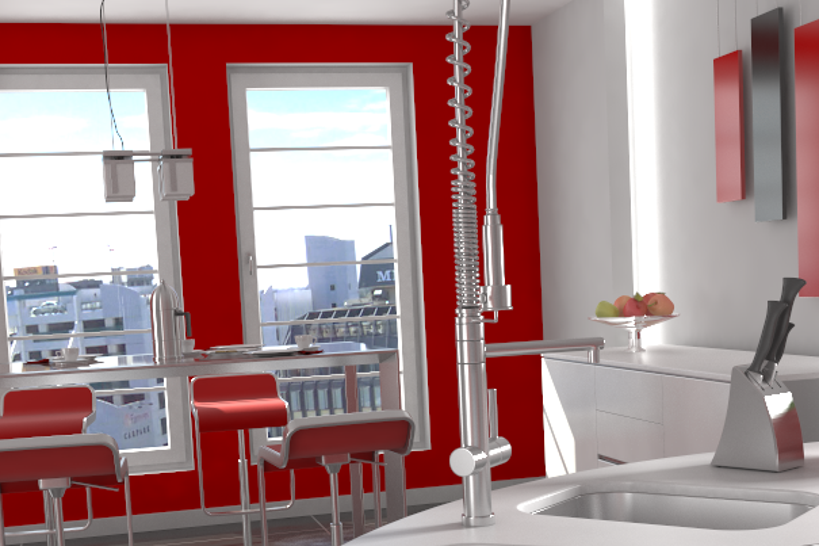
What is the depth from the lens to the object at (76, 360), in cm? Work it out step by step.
Edge pixels: (46, 358), (97, 358)
True span across the view ≈ 19.3 cm
Apparent span = 97 - 46 = 51 px
Focal length ≈ 1200 px
Depth = focal length * true span / apparent span = 1200 * 19.3 / 51 = 454.1 cm
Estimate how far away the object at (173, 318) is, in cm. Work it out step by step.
Edge pixels: (162, 280), (169, 362)
True span across the view ≈ 29.8 cm
Apparent span = sqrt((169 - 162)^2 + (362 - 280)^2) = 82 px
Depth = focal length * true span / apparent span = 1200 * 29.8 / 82 = 436.1 cm
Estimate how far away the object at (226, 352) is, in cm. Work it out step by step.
Edge pixels: (199, 353), (260, 349)
True span across the view ≈ 22.2 cm
Apparent span = sqrt((260 - 199)^2 + (353 - 349)^2) = 61 px
Depth = focal length * true span / apparent span = 1200 * 22.2 / 61 = 436.7 cm
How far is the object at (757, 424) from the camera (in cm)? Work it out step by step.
Edge pixels: (748, 365), (748, 469)
True span across the view ≈ 18.1 cm
Apparent span = 469 - 365 = 104 px
Depth = focal length * true span / apparent span = 1200 * 18.1 / 104 = 208.8 cm
